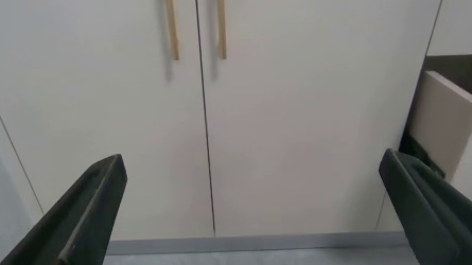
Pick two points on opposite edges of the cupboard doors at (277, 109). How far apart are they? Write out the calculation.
Physical size ≈ 40.4 cm
Edge pixels: (207, 109), (406, 109)
Size in pixels = 406 - 207 = 199 px
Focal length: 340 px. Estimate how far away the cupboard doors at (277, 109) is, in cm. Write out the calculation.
Distance = focal length * physical size / size in pixels = 340 * 40.4 / 199 = 69.0 cm
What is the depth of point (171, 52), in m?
0.615
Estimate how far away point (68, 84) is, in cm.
64.6
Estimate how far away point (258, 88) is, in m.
0.661
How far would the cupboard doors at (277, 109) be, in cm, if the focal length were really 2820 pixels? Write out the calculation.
Distance = focal length * physical size / size in pixels = 2820 * 40.4 / 199 = 572.5 cm
